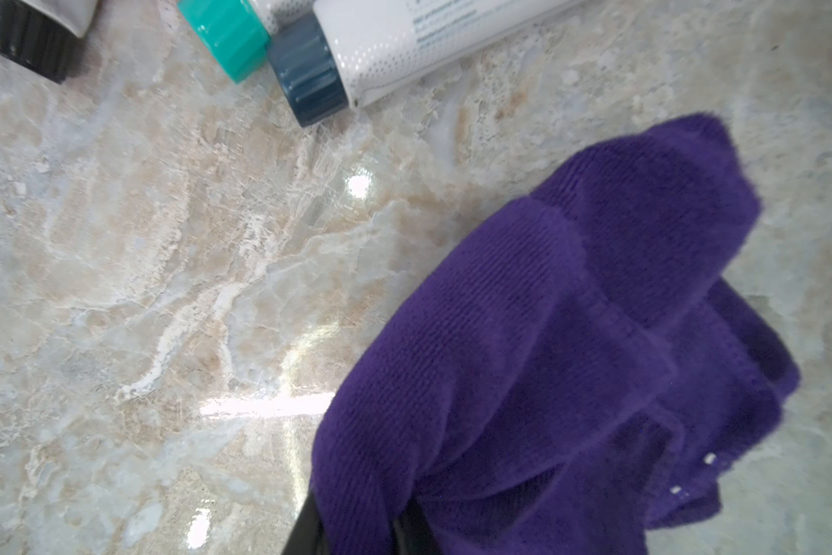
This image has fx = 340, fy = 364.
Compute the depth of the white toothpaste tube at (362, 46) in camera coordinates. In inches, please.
About 4.2 inches from the camera.
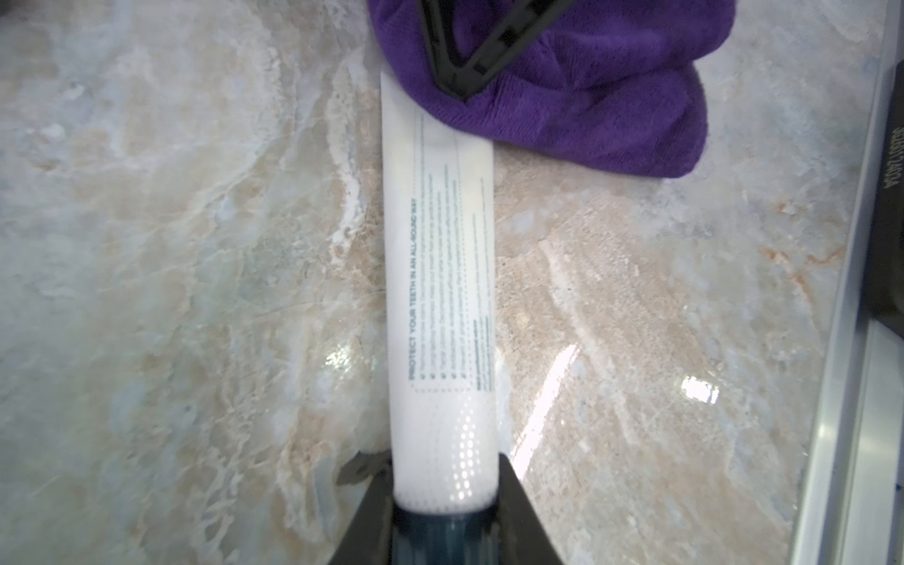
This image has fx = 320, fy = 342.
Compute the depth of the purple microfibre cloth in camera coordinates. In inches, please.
About 5.2 inches from the camera.
